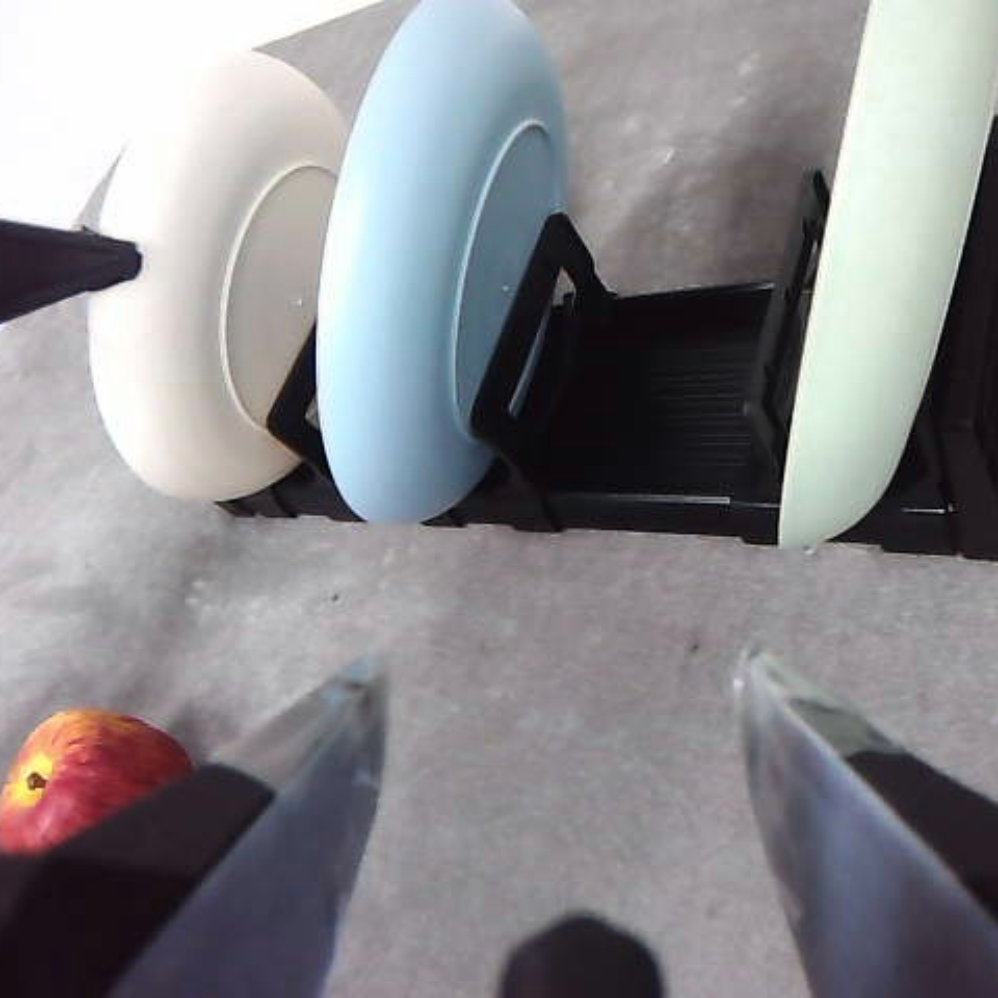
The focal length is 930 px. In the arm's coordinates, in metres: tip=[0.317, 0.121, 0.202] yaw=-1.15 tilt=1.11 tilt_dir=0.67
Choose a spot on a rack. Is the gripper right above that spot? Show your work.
Rack: at (678, 416)
Spot straight below the gripper: (860, 968)
Error right in the image ≈ -0.031 m
Error up in the image ≈ 0.210 m
Image right, in the arm's axes = (cos(yaw), sin(yaw)) = (cos(-1.15), sin(-1.15)) = (0.408, -0.913)
Image up, in the arm's axes = (-sin(yaw), cos(yaw)) = (0.913, 0.408)
Move = error right · image right + error up · image up = -0.031 · (0.408, -0.913) + 0.210 · (0.913, 0.408) = (0.179, 0.114) m
Goal = tip + move = (0.317, 0.121) + (0.179, 0.114) = (0.496, 0.235) m
Length of the move = √(0.179² + 0.114²) = 0.212 m
Lined up (within 0.02 m)? 0.212 ≥ 0.02, so no
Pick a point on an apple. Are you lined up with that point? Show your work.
Apple: at (82, 774)
Spot straight below the gripper: (860, 968)
Error right in the image ≈ -0.285 m
Error up in the image ≈ 0.088 m
Image right, in the arm's axes = (cos(yaw), sin(yaw)) = (cos(-1.15), sin(-1.15)) = (0.408, -0.913)
Image up, in the arm's axes = (-sin(yaw), cos(yaw)) = (0.913, 0.408)
Move = error right · image right + error up · image up = -0.285 · (0.408, -0.913) + 0.088 · (0.913, 0.408) = (-0.036, 0.296) m
Goal = tip + move = (0.317, 0.121) + (-0.036, 0.296) = (0.281, 0.417) m
Length of the move = √((-0.036)² + 0.296²) = 0.298 m
Lined up (within 0.02 m)? 0.298 ≥ 0.02, so no
